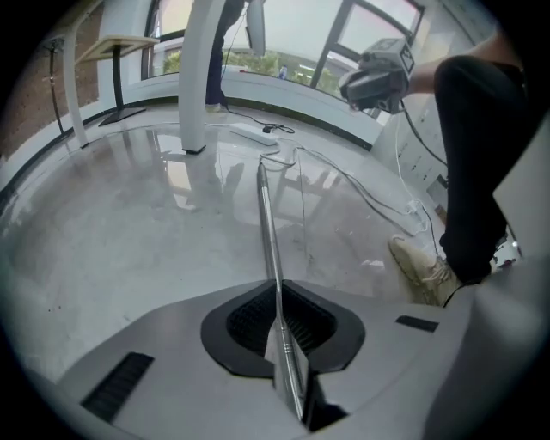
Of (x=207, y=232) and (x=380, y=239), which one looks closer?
(x=207, y=232)

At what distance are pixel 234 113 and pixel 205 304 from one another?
110.0cm

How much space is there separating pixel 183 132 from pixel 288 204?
328 millimetres

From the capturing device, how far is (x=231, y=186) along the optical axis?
0.253 m

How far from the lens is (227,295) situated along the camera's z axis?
0.132 m

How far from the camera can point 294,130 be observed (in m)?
0.752

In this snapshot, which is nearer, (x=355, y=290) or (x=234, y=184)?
(x=355, y=290)

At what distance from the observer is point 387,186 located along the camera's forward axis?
0.557 m

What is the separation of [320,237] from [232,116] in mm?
923

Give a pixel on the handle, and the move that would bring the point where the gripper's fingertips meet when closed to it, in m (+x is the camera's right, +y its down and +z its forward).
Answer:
(268, 224), offset (-0.021, -0.046, 0.095)

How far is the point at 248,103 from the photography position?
3.474 ft

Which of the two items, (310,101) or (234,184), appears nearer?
(234,184)

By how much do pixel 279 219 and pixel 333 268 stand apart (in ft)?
0.399

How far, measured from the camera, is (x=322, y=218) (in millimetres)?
257

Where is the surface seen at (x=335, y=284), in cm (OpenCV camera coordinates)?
(8.7, 9.6, 17.1)

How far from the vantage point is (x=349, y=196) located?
351mm

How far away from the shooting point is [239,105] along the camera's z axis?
3.504 feet

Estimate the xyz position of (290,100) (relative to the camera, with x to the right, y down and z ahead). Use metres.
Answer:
(0.140, -1.195, 1.013)
